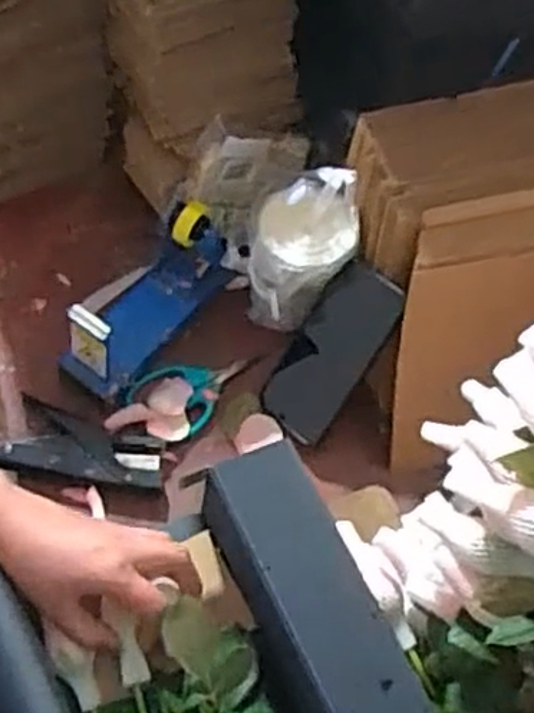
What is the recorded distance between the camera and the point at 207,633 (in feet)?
1.96

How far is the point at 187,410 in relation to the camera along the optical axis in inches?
32.15

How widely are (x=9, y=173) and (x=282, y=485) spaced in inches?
18.64

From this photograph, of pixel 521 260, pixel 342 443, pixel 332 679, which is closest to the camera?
pixel 332 679

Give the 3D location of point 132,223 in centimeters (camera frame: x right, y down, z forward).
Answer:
(-13.9, -13.8, 90.1)

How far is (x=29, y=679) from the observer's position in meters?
0.55

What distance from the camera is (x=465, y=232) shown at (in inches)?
29.42

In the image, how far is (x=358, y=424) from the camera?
825mm

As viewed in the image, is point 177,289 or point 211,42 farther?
point 177,289

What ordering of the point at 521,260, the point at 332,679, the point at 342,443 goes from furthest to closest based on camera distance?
1. the point at 342,443
2. the point at 521,260
3. the point at 332,679

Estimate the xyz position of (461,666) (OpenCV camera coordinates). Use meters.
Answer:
(0.131, 0.212, 0.640)

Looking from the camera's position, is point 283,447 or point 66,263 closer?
point 283,447

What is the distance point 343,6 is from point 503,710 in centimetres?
57.6

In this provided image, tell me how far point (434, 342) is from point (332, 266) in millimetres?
109

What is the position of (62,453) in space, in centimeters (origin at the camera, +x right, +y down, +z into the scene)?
(-18.2, 8.6, 77.1)

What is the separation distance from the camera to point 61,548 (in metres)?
0.57

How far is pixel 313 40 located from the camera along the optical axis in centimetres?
82.2

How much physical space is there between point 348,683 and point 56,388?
1.284 feet

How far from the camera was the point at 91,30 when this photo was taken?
0.79 metres

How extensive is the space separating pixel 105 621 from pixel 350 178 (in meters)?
0.41

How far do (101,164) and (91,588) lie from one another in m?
0.54

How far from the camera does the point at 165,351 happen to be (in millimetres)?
840

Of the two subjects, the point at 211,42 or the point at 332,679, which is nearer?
the point at 332,679
